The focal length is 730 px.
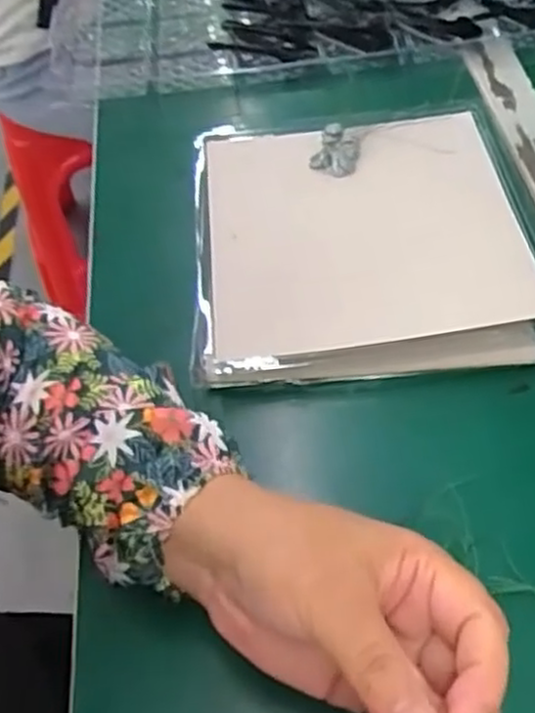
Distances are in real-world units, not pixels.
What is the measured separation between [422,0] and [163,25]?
0.770ft

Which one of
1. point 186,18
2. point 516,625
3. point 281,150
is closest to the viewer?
point 516,625

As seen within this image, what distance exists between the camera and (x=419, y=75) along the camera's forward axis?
22.38 inches

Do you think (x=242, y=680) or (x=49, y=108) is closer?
(x=242, y=680)

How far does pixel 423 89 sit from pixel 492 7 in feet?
0.377

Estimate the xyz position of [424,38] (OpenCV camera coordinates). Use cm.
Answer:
(12.9, -26.1, 58.1)

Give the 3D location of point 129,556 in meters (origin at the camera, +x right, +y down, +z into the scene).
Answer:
(-0.055, 0.079, 0.296)

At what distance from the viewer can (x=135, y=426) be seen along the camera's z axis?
313mm

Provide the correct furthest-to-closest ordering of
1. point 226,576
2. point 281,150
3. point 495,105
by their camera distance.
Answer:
point 495,105 > point 281,150 > point 226,576

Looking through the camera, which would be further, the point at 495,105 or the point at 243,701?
the point at 495,105

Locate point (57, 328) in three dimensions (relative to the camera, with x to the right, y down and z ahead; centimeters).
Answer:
(-10.6, -1.4, 36.9)

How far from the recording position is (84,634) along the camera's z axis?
0.344 meters

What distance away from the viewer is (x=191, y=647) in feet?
1.130

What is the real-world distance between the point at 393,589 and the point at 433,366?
170 mm

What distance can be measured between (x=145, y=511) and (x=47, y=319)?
128mm

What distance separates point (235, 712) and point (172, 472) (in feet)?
0.389

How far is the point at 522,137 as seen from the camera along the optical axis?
0.518m

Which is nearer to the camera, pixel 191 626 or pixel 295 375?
pixel 191 626

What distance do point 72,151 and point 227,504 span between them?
3.515ft

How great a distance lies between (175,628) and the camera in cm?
34.7

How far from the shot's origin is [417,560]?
26.1 cm

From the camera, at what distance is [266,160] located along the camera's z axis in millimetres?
499

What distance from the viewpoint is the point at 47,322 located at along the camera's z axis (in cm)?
37.1
